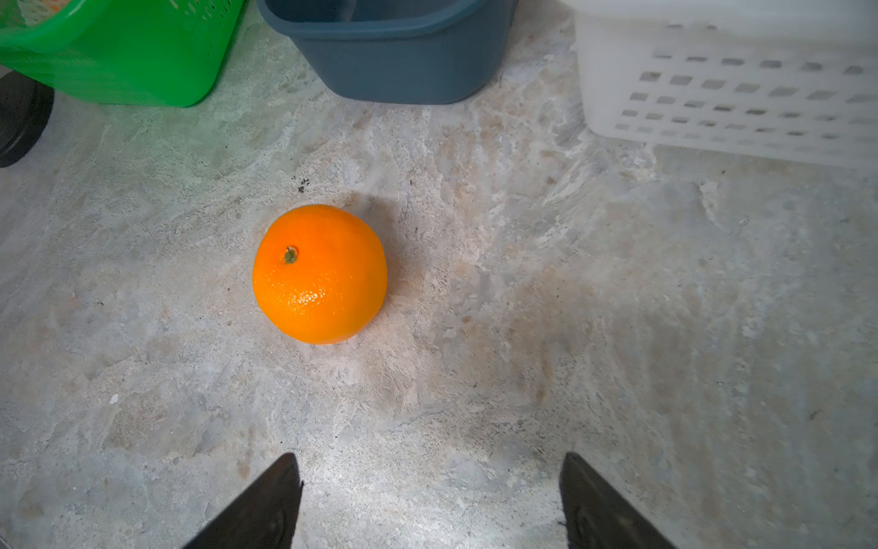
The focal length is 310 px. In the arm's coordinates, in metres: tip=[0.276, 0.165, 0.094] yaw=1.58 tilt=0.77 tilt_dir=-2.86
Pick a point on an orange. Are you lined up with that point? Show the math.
Orange: at (321, 264)
Going straight down, the gripper lands at: (466, 428)
Offset right in the image: about -0.064 m
Offset up in the image: about 0.078 m
Image right, in the arm's axes = (cos(yaw), sin(yaw)) = (cos(1.58), sin(1.58)) = (-0.009, 1.000)
Image up, in the arm's axes = (-sin(yaw), cos(yaw)) = (-1.000, -0.009)
Move = offset right * image right + offset up * image up = -0.064 * (-0.009, 1.000) + 0.078 * (-1.000, -0.009) = (-0.077, -0.065) m
New position = tip + move = (0.276, 0.165) + (-0.077, -0.065) = (0.199, 0.100) m
Distance to move = sqrt((-0.077)^2 + (-0.065)^2) = 0.101 m
Lined up (within 0.02 m)? 0.101 >= 0.02, so no
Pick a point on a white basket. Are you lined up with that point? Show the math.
White basket: at (769, 90)
Going straight down, the gripper lands at: (466, 428)
Offset right in the image: about 0.126 m
Offset up in the image: about 0.122 m
Image right, in the arm's axes = (cos(yaw), sin(yaw)) = (cos(1.58), sin(1.58)) = (-0.009, 1.000)
Image up, in the arm's axes = (-sin(yaw), cos(yaw)) = (-1.000, -0.009)
Move = offset right * image right + offset up * image up = 0.126 * (-0.009, 1.000) + 0.122 * (-1.000, -0.009) = (-0.123, 0.125) m
New position = tip + move = (0.276, 0.165) + (-0.123, 0.125) = (0.153, 0.290) m
Distance to move = sqrt((-0.123)^2 + 0.125^2) = 0.175 m
Lined up (within 0.02 m)? 0.175 >= 0.02, so no
